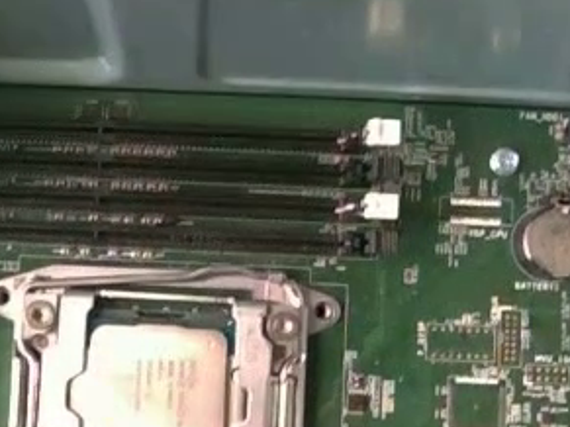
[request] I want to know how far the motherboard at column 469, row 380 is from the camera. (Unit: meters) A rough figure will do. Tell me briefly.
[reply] 0.23 metres.
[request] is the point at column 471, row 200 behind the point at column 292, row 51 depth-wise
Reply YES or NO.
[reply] YES
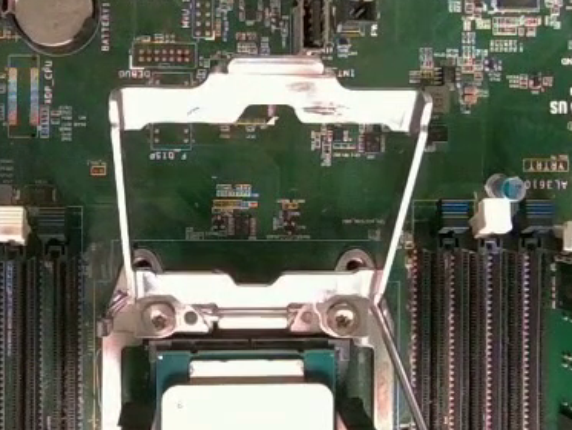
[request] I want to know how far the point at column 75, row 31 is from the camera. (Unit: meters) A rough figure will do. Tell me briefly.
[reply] 0.15 metres.
